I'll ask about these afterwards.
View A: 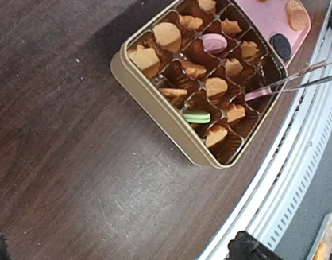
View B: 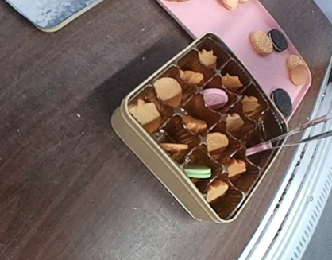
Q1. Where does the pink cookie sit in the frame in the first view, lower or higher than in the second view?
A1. Higher.

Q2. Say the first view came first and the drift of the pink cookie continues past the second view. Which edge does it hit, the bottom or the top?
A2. The bottom.

